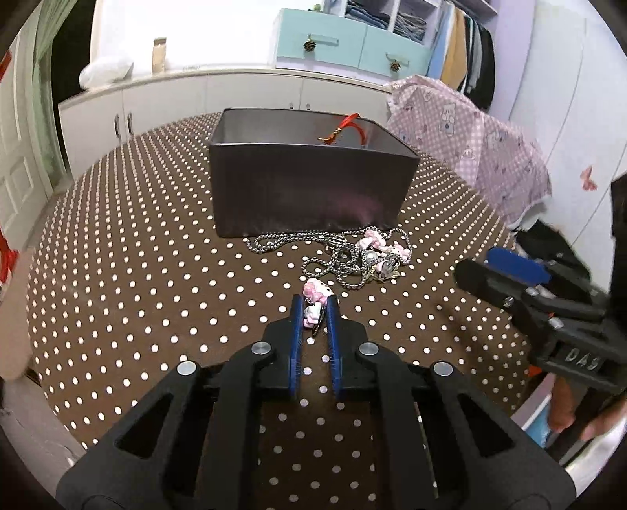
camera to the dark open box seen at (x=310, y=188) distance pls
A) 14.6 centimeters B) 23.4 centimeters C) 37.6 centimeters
A
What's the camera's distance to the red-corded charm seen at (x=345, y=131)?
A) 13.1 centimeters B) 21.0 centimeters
B
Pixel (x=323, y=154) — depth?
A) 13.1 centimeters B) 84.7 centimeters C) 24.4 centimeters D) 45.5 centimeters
A
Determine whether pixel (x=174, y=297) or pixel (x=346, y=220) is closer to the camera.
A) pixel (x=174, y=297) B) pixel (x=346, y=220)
A
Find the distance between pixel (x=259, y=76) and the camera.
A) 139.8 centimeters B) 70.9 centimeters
B
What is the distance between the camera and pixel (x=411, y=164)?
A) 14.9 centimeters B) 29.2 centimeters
A
